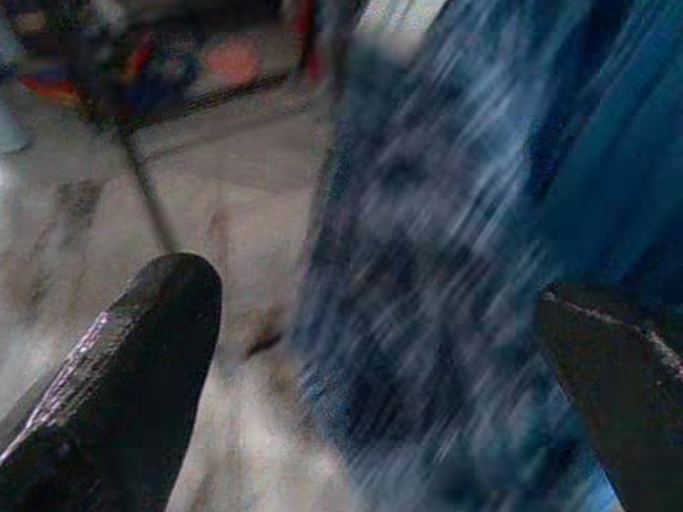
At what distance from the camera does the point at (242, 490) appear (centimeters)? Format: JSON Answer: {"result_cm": 77.7}
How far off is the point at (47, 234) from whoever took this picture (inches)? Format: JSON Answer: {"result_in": 42.9}
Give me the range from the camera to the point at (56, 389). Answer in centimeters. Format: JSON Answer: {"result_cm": 6.2}
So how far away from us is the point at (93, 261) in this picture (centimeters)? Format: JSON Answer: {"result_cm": 104.1}
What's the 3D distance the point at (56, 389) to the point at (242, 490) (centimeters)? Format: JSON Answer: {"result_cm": 79.5}
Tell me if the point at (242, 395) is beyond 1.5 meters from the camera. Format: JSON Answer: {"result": false}
